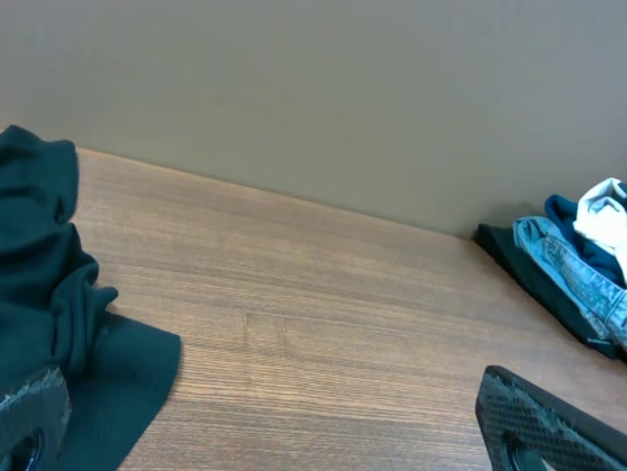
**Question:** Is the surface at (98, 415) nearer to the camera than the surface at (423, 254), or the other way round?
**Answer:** surface at (98, 415)

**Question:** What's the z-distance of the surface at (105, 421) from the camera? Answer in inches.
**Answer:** 9.5

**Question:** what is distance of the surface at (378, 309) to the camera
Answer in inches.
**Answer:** 18.3

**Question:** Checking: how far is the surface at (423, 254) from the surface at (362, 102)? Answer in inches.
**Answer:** 9.2

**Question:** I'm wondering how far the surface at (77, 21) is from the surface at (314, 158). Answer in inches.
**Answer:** 13.5

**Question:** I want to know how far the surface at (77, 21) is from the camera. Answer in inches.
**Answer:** 18.5

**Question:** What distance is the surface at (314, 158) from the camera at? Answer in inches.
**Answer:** 24.4

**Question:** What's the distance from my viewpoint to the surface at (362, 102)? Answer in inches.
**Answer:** 23.2

